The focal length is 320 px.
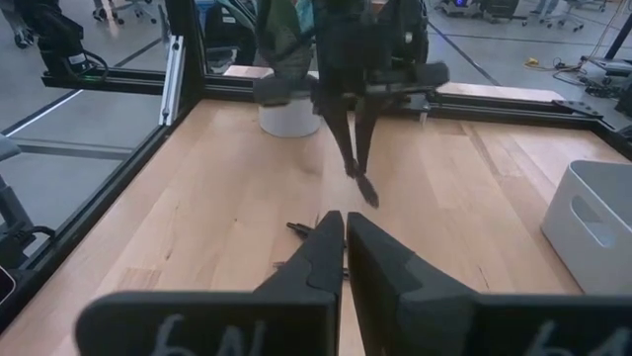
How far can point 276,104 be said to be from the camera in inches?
11.60

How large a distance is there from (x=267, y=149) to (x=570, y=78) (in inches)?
164.73

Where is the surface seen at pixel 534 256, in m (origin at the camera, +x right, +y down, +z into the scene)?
(0.231, 0.083, 0.331)

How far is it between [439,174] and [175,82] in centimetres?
43.5

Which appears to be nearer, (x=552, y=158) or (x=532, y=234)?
(x=532, y=234)

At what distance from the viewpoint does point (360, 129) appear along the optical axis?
1.020 ft

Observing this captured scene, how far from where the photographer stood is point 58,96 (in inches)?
92.51

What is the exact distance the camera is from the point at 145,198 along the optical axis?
370 millimetres

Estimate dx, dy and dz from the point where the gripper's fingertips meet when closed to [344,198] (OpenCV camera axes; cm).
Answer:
(2.5, 0.7, 28.0)

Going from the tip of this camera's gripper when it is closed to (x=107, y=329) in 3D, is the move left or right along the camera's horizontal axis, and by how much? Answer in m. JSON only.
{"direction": "left", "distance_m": 0.033}

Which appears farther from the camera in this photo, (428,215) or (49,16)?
(49,16)

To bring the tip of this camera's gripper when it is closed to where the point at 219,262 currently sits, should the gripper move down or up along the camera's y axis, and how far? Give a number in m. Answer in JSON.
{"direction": "down", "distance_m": 0.063}

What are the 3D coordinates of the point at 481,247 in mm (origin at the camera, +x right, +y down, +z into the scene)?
(178, 75, 337)

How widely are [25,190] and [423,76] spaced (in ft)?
6.441

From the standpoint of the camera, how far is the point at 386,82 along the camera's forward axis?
0.286 m

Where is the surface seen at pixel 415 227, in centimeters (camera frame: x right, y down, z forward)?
(11.2, 5.7, 35.6)

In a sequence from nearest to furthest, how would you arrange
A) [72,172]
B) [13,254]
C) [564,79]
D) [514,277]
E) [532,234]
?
[13,254], [514,277], [532,234], [72,172], [564,79]

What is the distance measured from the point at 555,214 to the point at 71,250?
1.641 feet

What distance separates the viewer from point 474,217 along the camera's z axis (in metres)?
0.374

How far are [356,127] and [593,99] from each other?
12.529 feet

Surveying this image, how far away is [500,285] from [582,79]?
4225mm

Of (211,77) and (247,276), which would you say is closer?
(247,276)

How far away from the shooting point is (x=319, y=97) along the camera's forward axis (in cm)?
29.8

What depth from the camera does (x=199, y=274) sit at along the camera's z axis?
0.292m

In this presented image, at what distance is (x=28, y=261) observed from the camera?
278mm

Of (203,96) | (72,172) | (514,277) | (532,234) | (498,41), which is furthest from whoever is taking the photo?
(498,41)

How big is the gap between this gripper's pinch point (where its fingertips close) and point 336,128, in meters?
0.211
